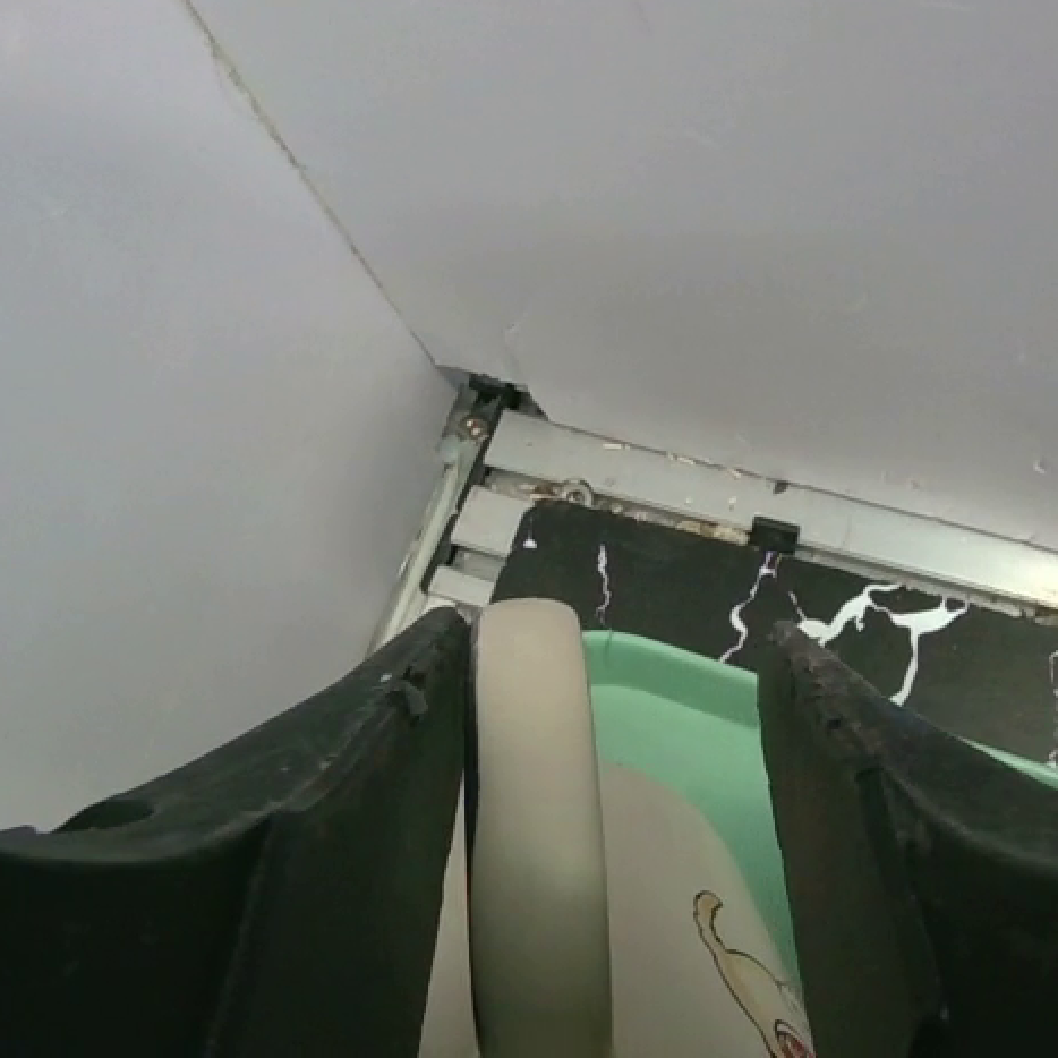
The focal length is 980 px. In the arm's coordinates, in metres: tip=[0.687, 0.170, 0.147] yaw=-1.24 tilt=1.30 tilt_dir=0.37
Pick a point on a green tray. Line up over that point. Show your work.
Green tray: pixel (676, 705)
Spot straight below the gripper: (688, 777)
Error right in the picture: about -0.003 m
Error up in the picture: about 0.019 m
Picture right, in the arm's axes = (cos(yaw), sin(yaw)) = (cos(-1.24), sin(-1.24)) = (0.325, -0.946)
Picture up, in the arm's axes = (-sin(yaw), cos(yaw)) = (0.946, 0.325)
Move = error right * picture right + error up * picture up = -0.003 * (0.325, -0.946) + 0.019 * (0.946, 0.325) = (0.017, 0.009) m
New position = tip + move = (0.687, 0.170) + (0.017, 0.009) = (0.704, 0.179) m
Distance to move = sqrt(0.017^2 + 0.009^2) = 0.019 m
Lined up before moving (within 0.02 m)? 0.019 < 0.02, so yes
